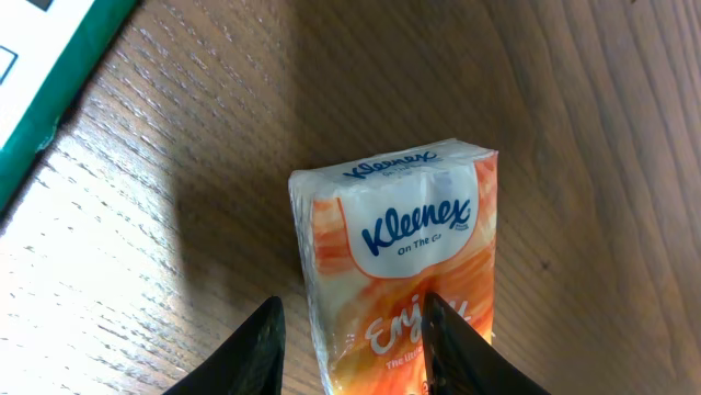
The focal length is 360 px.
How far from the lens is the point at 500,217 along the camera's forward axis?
129 mm

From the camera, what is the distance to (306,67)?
0.297 feet

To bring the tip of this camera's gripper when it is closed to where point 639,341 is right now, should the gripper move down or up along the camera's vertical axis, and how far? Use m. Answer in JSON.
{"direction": "down", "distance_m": 0.044}

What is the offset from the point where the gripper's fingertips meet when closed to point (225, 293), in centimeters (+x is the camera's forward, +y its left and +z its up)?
(0.4, 3.4, 0.8)

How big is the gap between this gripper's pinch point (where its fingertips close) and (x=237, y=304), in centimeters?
3.2

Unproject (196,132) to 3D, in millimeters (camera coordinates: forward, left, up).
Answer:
(85, 36, 15)

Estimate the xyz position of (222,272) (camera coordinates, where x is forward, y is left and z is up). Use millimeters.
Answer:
(97, 34, -21)

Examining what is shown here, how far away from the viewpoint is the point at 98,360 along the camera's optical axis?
9.2cm

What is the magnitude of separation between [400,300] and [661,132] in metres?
0.145

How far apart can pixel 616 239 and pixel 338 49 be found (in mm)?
151

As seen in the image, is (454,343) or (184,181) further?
(184,181)

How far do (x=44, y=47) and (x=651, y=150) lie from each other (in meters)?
0.204

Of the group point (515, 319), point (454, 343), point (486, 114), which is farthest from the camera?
point (515, 319)

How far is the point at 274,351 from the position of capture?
83 mm

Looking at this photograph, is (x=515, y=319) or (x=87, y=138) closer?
(x=87, y=138)

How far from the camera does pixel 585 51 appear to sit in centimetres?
12.2

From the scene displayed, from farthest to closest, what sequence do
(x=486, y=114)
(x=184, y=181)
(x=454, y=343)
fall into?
(x=486, y=114), (x=184, y=181), (x=454, y=343)

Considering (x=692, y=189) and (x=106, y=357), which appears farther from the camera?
(x=692, y=189)

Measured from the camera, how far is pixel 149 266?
90 millimetres

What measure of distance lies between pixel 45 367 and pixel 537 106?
162 millimetres

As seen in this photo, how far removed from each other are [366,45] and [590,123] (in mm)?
96

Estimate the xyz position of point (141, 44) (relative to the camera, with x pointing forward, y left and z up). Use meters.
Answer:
(0.077, 0.045, 0.033)

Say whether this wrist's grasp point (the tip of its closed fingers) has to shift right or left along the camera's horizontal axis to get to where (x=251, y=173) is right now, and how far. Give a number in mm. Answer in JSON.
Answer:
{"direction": "left", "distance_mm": 25}

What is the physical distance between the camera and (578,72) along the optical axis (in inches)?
4.87

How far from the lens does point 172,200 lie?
0.088 m

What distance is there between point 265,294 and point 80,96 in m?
0.067

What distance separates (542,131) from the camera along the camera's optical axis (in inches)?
4.92
